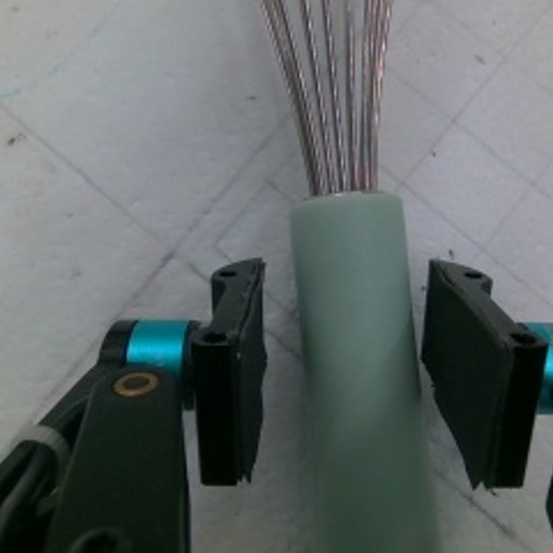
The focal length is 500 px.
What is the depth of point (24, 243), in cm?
11.6
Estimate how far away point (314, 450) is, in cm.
8.3
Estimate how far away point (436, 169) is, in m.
0.116
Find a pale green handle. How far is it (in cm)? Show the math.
Pixel: (374, 487)
Opposite edges: (310, 379), (415, 370)
Span in the image = sqrt((415 - 310)**2 + (379 - 370)**2) = 105 px
Real span ~ 1.7 cm
Distance = focal length * real span / span in the image = 500 * 1.7 / 105 = 8.1 cm
